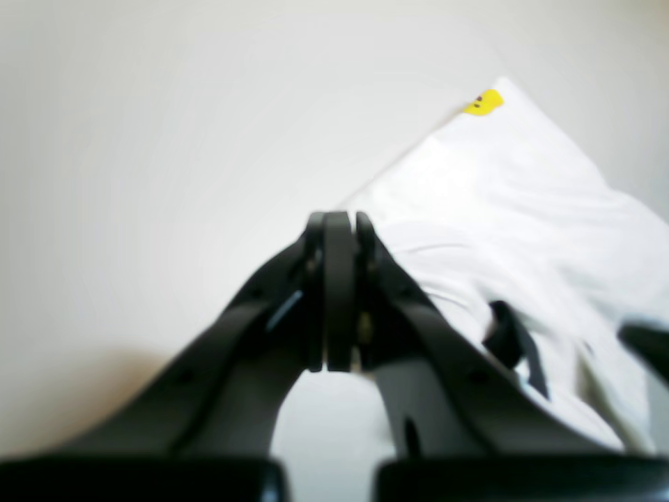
[request] Taking depth into account, what's the distance between the point at (621,347) and the point at (17,444) in centimeters?
[reply] 34.9
[request] Taking depth into account, what's the distance between the point at (213,385) and the point at (493,246) in centimeters?
[reply] 23.5
[request] Taking depth into account, what's the distance between the point at (5,205) and the point at (311,56) in centimeters?
[reply] 20.2
[request] Camera distance of the point at (17,444) in centimeters?
[reply] 15.0
[request] Is the point at (5,205) nearer to the camera than the point at (444,97), or the other way round?
[reply] point at (5,205)
[request] hey which is further back, the point at (493,246) or the point at (213,385)
[reply] point at (493,246)
[request] Tell me the distance from the camera to the point at (311,56). I need it in centimeters.
[reply] 26.8
[request] From the camera, how far is the point at (621,347) in centimeters?
[reply] 26.3
